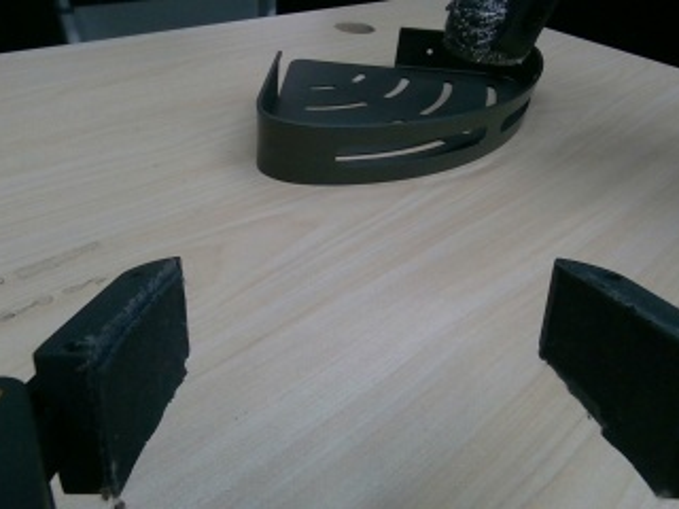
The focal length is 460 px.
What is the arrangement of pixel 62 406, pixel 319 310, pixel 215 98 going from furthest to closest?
pixel 215 98, pixel 319 310, pixel 62 406

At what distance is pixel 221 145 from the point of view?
320mm

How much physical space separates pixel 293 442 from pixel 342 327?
5.8cm

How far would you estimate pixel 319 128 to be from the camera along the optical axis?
0.27 m

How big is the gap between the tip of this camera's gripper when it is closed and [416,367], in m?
0.10

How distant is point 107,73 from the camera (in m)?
0.39

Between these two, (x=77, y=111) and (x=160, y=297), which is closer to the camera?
(x=160, y=297)

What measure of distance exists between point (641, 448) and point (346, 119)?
0.32 m

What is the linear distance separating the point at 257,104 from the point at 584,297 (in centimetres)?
24.3

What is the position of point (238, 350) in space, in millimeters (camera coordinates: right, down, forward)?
(-43, 41, 195)

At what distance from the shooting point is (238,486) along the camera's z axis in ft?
0.51

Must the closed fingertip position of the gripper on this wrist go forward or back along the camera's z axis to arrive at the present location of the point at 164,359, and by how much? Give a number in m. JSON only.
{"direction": "back", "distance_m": 0.027}

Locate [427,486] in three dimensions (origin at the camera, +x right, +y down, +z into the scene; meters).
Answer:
(0.030, 0.081, 0.160)

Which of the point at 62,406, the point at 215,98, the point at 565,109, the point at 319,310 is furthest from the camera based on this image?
the point at 565,109

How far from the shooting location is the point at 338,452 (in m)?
0.17

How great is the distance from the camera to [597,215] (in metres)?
0.29

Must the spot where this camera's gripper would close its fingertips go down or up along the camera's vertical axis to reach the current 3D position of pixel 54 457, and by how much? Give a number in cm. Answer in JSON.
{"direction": "down", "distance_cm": 2.1}

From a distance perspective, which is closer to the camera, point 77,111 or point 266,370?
point 266,370

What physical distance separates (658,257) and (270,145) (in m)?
0.24

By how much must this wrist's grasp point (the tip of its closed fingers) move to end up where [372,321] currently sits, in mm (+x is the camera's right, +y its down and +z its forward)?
(9, 23, 100)

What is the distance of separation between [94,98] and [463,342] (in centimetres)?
33.3

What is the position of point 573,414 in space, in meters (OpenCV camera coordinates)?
(0.094, 0.064, 0.186)

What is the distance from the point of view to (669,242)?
0.913 feet

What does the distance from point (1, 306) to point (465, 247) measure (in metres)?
0.23

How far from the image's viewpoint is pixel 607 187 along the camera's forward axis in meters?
0.32

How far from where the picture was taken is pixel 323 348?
0.654 ft

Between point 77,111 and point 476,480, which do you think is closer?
point 476,480
